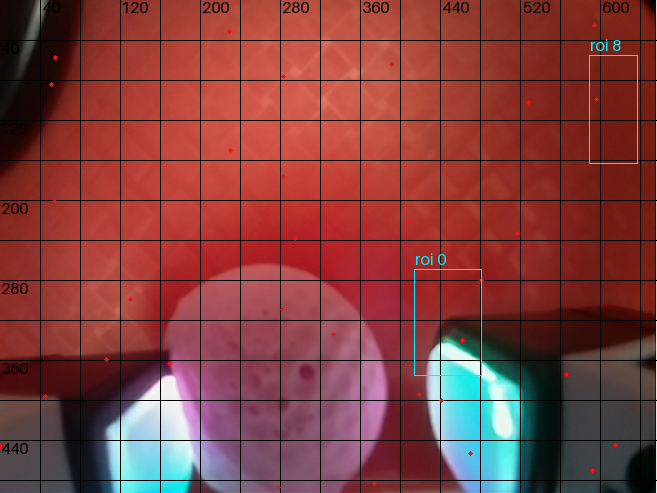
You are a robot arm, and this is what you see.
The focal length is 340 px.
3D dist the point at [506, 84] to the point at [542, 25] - 2 cm
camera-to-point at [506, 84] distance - 8 cm
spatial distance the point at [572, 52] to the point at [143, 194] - 12 cm
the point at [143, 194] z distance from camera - 9 cm
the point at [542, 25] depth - 8 cm
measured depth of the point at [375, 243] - 9 cm
